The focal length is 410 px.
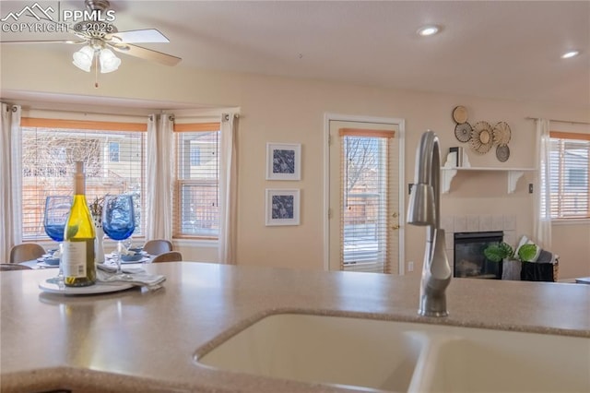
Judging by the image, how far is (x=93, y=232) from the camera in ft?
3.93

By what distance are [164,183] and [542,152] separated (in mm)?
4768

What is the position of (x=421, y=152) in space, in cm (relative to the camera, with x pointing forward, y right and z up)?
(95, 30, 10)

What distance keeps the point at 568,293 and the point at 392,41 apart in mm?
2569

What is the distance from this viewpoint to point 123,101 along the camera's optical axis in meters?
3.91

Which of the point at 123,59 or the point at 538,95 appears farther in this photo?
the point at 538,95

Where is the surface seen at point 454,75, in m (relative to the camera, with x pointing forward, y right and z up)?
(4.23, 1.66, 1.26)

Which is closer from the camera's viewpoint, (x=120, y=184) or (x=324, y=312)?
(x=324, y=312)

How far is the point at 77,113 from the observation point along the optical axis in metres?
4.09

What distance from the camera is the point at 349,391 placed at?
2.02 ft

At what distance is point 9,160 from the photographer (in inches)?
149

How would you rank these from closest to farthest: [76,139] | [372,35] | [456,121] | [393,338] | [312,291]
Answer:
[393,338] < [312,291] < [372,35] < [76,139] < [456,121]

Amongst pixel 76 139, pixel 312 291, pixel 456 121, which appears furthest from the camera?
pixel 456 121

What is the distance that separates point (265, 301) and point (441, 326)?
1.52 ft

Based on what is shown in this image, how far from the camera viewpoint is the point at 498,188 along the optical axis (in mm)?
5277

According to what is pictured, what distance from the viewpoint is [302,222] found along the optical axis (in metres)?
4.42

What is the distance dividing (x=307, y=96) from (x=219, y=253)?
6.22 ft

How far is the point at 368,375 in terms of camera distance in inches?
42.6

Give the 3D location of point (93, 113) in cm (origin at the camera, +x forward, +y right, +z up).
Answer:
(412, -204, 84)

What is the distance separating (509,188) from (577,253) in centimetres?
146

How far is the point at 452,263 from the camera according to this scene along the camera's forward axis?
5.00 metres

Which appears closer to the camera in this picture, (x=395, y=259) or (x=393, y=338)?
(x=393, y=338)

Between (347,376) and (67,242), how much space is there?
84cm
